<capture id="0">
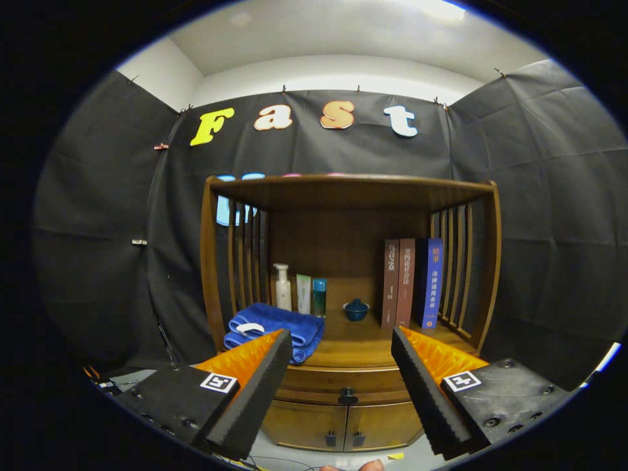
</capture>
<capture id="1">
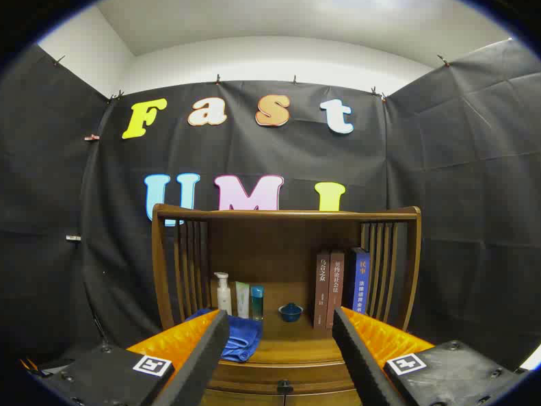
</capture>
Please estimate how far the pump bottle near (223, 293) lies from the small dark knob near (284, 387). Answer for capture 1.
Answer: 36.8cm
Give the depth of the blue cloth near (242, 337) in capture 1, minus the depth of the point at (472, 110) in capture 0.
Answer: -36.4cm
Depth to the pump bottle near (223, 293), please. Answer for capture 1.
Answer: 61.6cm
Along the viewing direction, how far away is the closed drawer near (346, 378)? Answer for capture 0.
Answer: 30.8cm
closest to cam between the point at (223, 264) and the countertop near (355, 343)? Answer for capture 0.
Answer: the countertop near (355, 343)
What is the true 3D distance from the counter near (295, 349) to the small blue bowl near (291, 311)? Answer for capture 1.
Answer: 17.2cm
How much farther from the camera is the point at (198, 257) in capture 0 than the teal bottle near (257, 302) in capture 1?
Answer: 42.8cm
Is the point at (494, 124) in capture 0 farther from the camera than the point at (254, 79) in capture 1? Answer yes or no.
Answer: no
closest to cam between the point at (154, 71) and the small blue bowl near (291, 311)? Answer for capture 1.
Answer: the small blue bowl near (291, 311)
